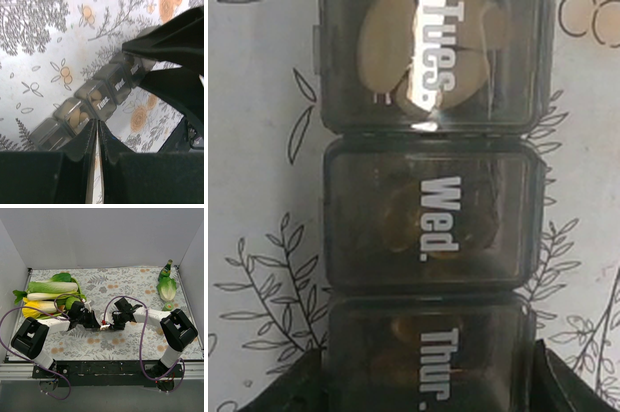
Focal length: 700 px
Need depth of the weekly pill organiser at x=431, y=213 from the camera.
12.3 centimetres.
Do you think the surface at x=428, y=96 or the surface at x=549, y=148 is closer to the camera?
The surface at x=428, y=96.
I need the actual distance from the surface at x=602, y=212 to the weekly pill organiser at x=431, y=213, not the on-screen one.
4.8 centimetres.
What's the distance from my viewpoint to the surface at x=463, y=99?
12.1 centimetres.
